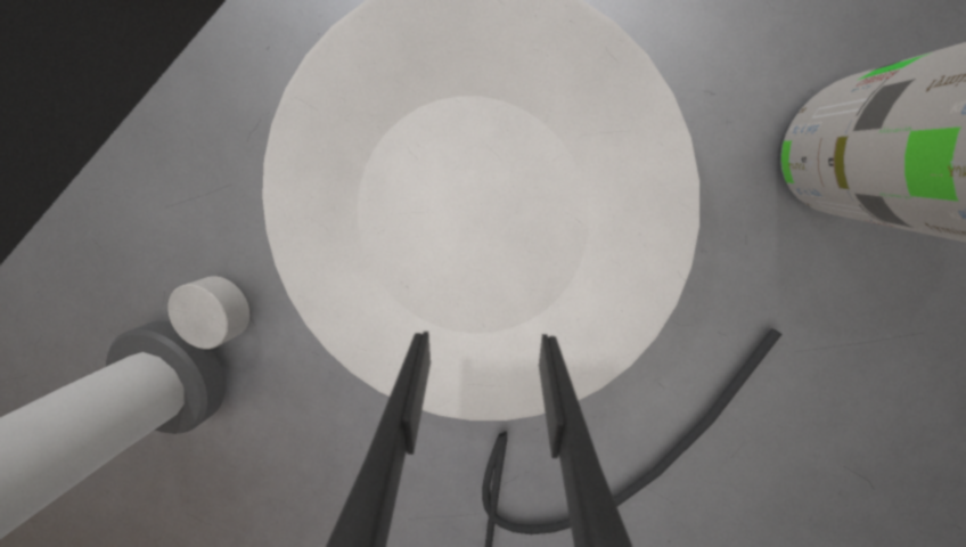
Ignoring sideways offset, the plate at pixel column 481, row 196 is ahead of the fingertips along the gripper's pointing direction by 4.5 inches.
To line the gripper up with the cylinder at pixel column 209, row 311, it needs to move 7.5 inches to the left.
To line up with the spot at pixel column 385, row 328, the gripper must shift left.
